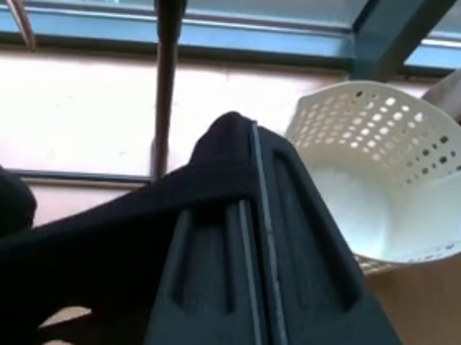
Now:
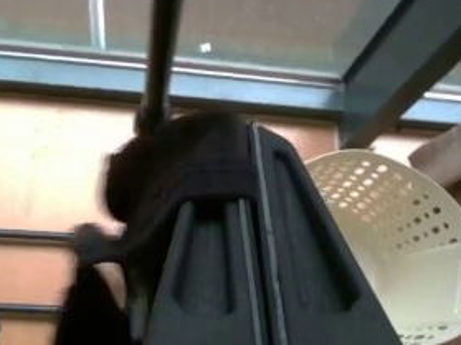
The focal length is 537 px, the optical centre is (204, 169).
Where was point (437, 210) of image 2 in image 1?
[444, 139]
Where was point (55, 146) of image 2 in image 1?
[77, 95]
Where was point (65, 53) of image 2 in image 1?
[83, 8]
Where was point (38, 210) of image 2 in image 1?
[63, 154]
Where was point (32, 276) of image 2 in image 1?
[58, 214]
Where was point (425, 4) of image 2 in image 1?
out of view
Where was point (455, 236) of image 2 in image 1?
out of view
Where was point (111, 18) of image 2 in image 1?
out of view
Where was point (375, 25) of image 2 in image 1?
out of view
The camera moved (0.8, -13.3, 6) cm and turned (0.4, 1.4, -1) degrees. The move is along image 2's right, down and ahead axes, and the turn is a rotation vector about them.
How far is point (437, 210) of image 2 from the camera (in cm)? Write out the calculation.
Match in image 1: (444, 139)
Lens distortion: small
Without the rotation = (444, 139) rotated by (-0.4, -1.4, 1) degrees = (429, 147)
Parallax in y = 147 - 210 = -63 px
Pixels from centre = 147 - 169 = -22 px
Depth = (focal length * move down - pixels from centre * move ahead) / parallax = (537 * (-13.3) - (-22) * 6) / (-63) = (-7142.1 - (-132)) / (-63) = -7010.1 / (-63) = 111.3 cm
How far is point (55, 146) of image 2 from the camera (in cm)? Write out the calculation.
Match in image 1: (77, 95)
Lens distortion: small
Without the rotation = (77, 95) rotated by (-0.4, -1.4, 1) degrees = (64, 96)
Parallax in y = 96 - 146 = -50 px
Pixels from centre = 96 - 169 = -73 px
Depth = (focal length * move down - pixels from centre * move ahead) / parallax = (537 * (-13.3) - (-73) * 6) / (-50) = (-7142.1 - (-438)) / (-50) = -6704.1 / (-50) = 134.1 cm
